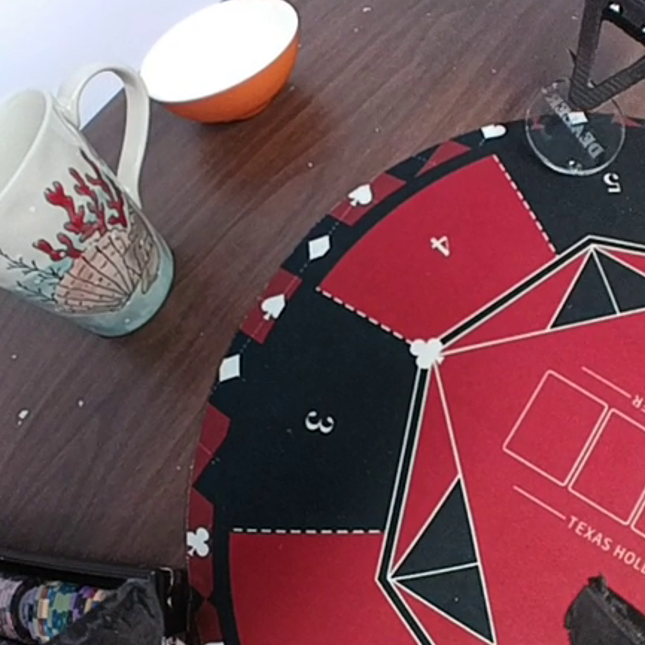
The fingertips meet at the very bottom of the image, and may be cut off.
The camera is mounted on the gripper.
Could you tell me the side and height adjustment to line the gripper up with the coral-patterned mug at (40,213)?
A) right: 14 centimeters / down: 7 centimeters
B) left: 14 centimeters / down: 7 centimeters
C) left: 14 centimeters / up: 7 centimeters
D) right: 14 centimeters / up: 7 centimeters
C) left: 14 centimeters / up: 7 centimeters
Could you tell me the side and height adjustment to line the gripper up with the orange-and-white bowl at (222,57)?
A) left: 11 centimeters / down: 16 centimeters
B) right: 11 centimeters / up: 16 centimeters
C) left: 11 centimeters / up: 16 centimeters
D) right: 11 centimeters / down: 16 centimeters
C) left: 11 centimeters / up: 16 centimeters
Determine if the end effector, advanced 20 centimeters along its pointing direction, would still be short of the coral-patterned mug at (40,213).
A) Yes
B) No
B) No
